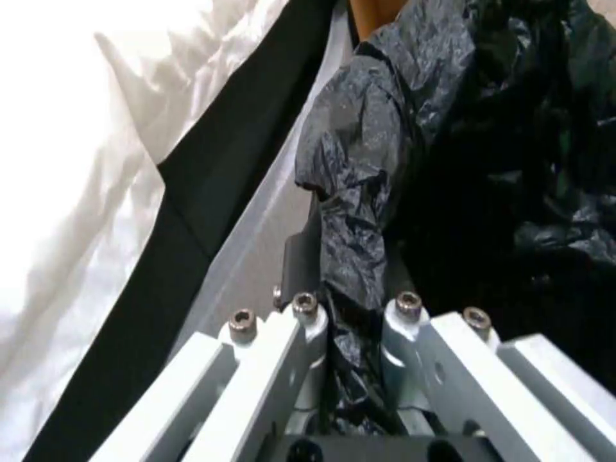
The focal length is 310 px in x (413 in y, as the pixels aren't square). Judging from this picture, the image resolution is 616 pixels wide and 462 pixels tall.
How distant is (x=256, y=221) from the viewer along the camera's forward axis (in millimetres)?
475

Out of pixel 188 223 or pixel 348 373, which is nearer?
pixel 348 373

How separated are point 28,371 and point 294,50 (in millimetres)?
577

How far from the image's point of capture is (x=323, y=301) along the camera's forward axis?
0.108 metres

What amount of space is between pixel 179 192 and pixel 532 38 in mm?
361

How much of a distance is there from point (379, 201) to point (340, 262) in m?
0.026

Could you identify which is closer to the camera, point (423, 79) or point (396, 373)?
point (396, 373)

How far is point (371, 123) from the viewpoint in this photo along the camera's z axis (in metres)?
0.134

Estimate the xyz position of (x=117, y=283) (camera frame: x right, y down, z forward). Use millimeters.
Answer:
(-162, 34, 265)

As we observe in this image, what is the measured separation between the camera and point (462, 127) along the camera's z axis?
0.166 m

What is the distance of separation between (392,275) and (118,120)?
0.245 meters

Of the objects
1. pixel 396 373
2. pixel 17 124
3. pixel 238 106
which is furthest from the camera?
pixel 238 106

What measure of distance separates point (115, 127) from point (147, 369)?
197 millimetres

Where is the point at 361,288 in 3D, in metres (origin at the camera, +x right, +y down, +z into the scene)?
(0.019, 0.015, 0.107)

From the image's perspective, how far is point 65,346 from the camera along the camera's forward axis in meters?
0.234

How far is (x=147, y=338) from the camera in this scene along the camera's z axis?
0.337 m

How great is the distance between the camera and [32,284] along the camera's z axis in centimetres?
20.6

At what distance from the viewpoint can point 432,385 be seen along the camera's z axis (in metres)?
0.089

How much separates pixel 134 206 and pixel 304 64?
48.5cm

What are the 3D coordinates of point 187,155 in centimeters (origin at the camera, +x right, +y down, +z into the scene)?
(-15.2, -7.2, 39.6)

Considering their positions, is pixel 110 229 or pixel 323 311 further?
pixel 110 229

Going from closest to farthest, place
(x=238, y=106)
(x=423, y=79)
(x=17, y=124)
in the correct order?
(x=423, y=79) < (x=17, y=124) < (x=238, y=106)

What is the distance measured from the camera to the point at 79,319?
0.241 metres
